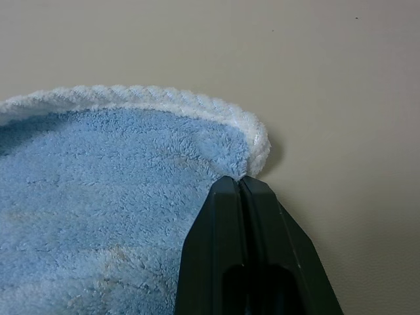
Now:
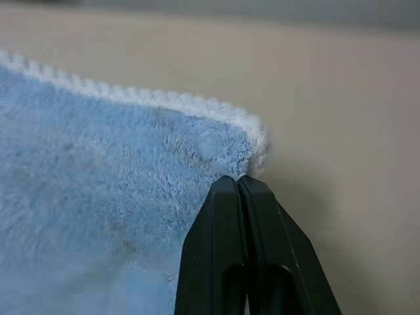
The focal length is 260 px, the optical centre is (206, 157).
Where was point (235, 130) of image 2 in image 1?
moved
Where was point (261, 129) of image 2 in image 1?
moved
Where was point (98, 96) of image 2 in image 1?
moved
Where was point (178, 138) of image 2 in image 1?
moved
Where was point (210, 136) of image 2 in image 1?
moved
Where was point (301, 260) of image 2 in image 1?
on the gripper
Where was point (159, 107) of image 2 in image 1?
moved
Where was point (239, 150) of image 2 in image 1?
moved
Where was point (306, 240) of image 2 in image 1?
on the gripper
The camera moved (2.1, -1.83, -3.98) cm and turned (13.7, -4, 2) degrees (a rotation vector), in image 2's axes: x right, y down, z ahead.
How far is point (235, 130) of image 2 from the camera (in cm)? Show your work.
In image 1: it moved, so can't triangulate
Depth by eye ~ 9.9 cm
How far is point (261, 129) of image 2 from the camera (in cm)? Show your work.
In image 1: it moved, so can't triangulate
Depth by eye ~ 9.7 cm
